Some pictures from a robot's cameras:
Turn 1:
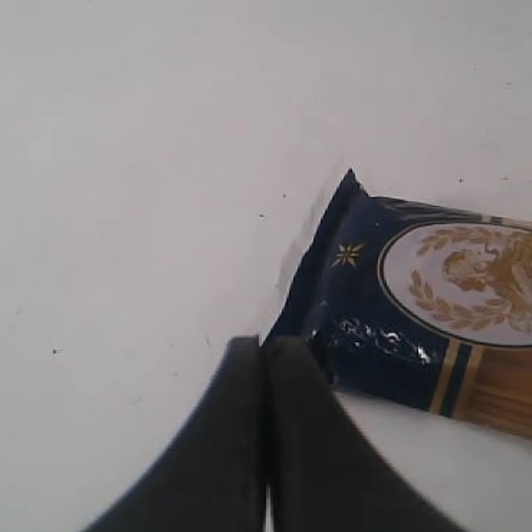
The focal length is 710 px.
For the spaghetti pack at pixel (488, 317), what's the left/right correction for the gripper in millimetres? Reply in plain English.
The arm's lateral step to align the jaws with the spaghetti pack at pixel (488, 317) is 72 mm right.
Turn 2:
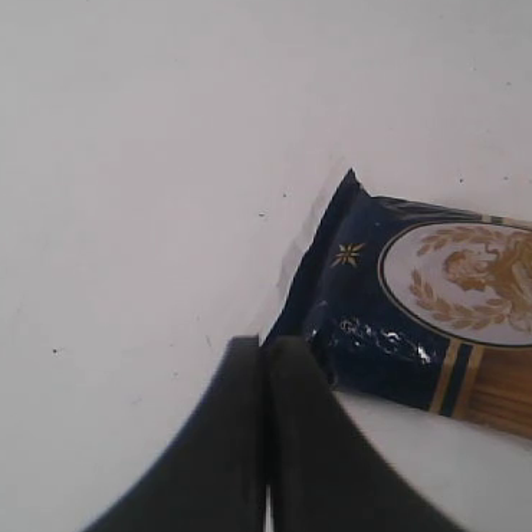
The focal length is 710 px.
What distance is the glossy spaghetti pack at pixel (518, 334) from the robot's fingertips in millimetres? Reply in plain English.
Measured at the fingertips, my distance to the glossy spaghetti pack at pixel (518, 334) is 130 mm.
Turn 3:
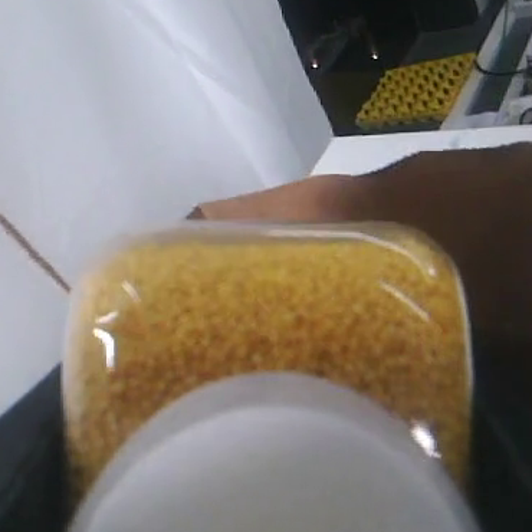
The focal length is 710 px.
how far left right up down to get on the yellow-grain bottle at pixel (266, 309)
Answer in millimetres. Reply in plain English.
Lining up the fingers on the yellow-grain bottle at pixel (266, 309) means moving them 0 mm left and 28 mm up.
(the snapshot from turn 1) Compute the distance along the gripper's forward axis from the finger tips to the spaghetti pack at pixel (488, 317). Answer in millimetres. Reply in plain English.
Counting only the direction the gripper points, the spaghetti pack at pixel (488, 317) is ahead of the jaw tips by 99 mm.
